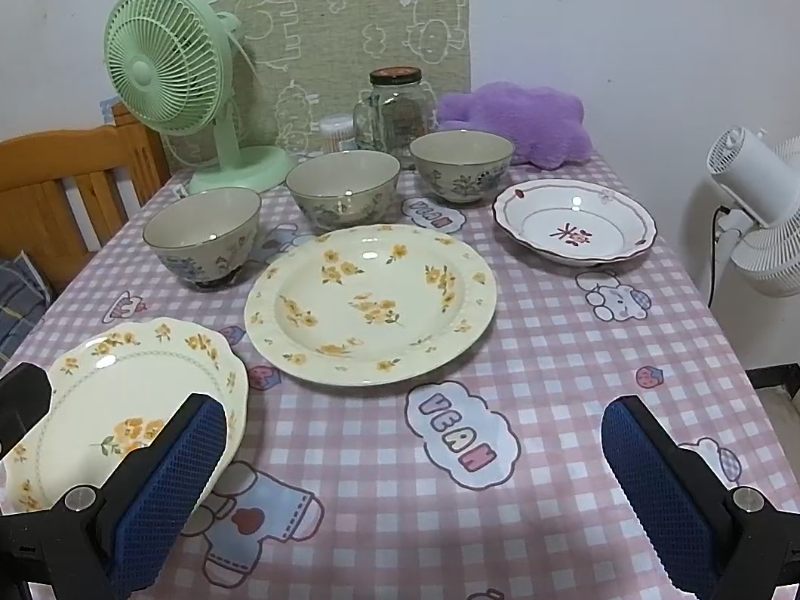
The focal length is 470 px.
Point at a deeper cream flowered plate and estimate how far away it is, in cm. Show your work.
Position in the image: (376, 304)
Edges: (245, 320), (496, 290)
Apparent span = √((496 - 245)² + (320 - 290)²) = 253 px
Actual span ≈ 20.1 cm
Depth = focal length × actual span / apparent span = 470 × 20.1 / 253 = 37.3 cm
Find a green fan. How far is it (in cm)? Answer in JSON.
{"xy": [167, 41], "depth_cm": 44.3}
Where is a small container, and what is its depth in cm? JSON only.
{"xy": [334, 127], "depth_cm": 62.9}
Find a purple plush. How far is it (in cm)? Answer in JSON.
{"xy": [540, 120], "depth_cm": 61.3}
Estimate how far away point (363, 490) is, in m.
0.26
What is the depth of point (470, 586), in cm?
20.7
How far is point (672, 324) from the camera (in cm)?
36.1
